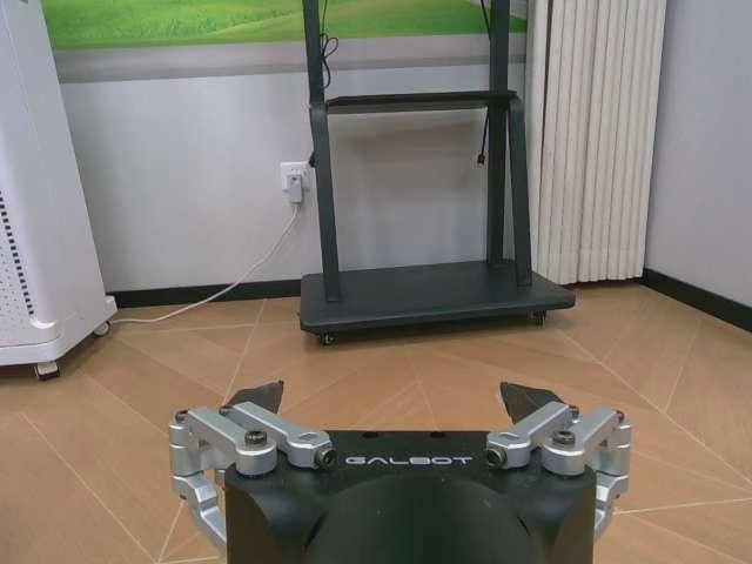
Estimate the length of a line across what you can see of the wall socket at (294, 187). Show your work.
Real size ~ 12.5 cm
Endpoints: (294, 162), (294, 202)
Size in the image = 202 - 162 = 40 px
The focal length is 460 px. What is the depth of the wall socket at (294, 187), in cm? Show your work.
Distance = focal length * real size / size in the image = 460 * 12.5 / 40 = 143.8 cm
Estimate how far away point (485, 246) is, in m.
1.569
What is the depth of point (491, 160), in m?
1.377
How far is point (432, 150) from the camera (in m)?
1.459
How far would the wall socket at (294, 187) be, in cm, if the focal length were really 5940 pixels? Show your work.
Distance = focal length * real size / size in the image = 5940 * 12.5 / 40 = 1856.2 cm
